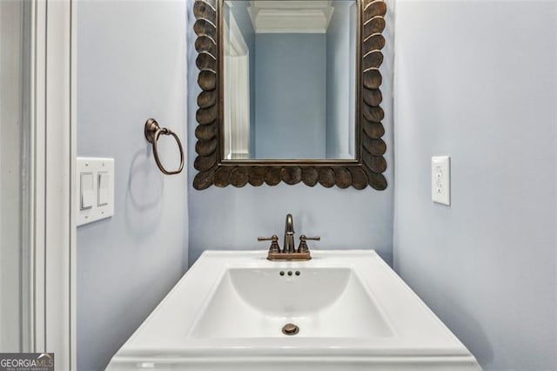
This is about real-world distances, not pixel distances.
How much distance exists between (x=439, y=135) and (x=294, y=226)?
0.55 meters

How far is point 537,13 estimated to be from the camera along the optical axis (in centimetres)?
51

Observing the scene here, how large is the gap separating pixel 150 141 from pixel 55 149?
1.21ft

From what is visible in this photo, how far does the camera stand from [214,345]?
0.57m

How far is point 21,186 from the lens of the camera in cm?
45

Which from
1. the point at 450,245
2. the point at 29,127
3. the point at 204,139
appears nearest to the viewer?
the point at 29,127

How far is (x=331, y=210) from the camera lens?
1.19m

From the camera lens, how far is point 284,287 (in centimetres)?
102

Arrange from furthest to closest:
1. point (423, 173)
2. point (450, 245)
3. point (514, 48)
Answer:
1. point (423, 173)
2. point (450, 245)
3. point (514, 48)

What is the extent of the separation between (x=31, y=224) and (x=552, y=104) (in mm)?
723

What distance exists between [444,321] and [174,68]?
1000 millimetres

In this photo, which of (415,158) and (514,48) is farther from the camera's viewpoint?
(415,158)

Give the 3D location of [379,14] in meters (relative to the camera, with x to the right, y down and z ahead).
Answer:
(0.34, -0.57, 1.17)

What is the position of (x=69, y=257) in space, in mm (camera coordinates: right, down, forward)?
(-304, 104, 504)

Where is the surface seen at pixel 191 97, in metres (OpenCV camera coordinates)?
(-0.30, -0.30, 1.18)

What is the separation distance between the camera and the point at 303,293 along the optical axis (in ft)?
3.33

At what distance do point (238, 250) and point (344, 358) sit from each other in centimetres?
69

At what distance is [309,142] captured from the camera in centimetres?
119

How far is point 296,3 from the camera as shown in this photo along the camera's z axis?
1195 millimetres

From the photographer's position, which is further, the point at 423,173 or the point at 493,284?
the point at 423,173

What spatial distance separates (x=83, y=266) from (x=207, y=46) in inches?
33.3

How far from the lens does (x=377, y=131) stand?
1.17 metres

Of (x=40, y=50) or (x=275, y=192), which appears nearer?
(x=40, y=50)
